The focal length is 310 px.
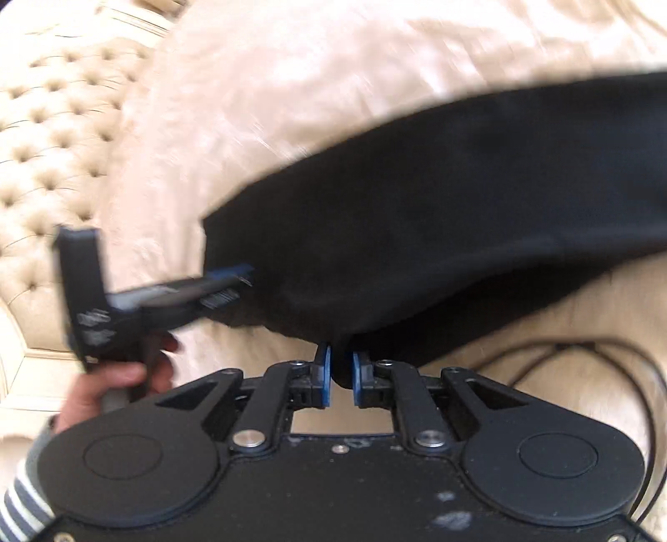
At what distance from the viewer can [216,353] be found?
0.36 meters

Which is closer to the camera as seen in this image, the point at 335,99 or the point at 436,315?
the point at 436,315

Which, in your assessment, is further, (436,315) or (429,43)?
(429,43)

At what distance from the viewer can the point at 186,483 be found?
0.04 meters

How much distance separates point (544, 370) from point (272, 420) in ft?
0.54

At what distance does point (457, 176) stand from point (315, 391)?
0.472 ft

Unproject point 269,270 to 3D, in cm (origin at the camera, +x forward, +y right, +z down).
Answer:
(25.9, -6.3, -0.4)

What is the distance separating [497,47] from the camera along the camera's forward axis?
7.35 inches

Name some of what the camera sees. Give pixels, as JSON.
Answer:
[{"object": "pants", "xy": [417, 208]}]

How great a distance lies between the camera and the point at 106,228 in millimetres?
584

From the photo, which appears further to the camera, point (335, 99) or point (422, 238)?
point (335, 99)

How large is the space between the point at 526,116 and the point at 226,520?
22.2cm

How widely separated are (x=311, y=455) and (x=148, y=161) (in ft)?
2.52

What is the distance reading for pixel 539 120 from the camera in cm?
14.5

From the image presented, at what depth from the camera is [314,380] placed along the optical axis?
99mm

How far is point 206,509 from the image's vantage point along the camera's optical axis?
0.04m

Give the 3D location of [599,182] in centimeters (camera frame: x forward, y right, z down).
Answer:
(12.4, 14.4, -5.2)

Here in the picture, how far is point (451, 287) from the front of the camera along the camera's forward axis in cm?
15.5
